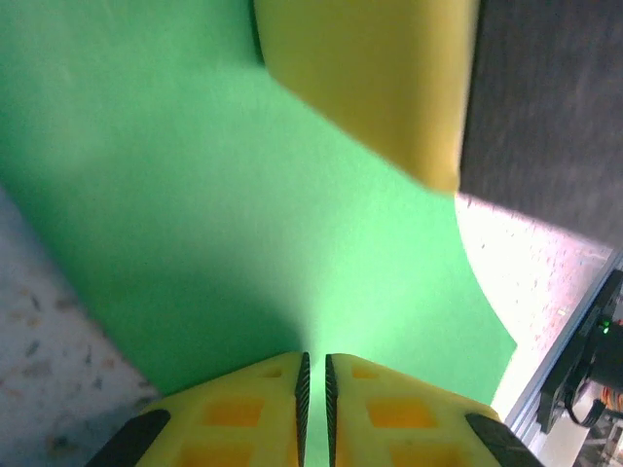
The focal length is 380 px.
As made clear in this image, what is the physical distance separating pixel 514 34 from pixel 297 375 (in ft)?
0.219

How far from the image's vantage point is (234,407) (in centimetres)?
6.8

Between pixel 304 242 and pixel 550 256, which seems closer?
pixel 304 242

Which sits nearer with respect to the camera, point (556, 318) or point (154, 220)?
point (154, 220)

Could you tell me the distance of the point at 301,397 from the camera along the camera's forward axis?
3.04 inches

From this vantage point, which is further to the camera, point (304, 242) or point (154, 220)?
point (304, 242)

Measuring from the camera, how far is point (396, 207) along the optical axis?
10.0 centimetres

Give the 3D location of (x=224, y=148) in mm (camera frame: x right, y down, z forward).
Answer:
(-14, -14, 62)

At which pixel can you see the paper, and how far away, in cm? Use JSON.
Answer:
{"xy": [244, 214], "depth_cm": 6.9}

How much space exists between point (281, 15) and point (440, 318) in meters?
0.119

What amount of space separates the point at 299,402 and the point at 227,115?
56 mm

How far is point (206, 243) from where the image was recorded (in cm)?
6.6

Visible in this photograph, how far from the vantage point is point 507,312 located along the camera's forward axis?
198mm

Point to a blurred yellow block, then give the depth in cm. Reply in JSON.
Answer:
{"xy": [380, 78], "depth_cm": 4.4}

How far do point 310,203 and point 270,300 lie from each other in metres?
0.022

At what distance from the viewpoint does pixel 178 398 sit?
0.067 metres

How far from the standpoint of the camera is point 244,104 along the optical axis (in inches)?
2.46

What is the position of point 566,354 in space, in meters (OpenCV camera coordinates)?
(0.235, 0.112, 0.346)

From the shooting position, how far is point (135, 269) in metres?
0.059
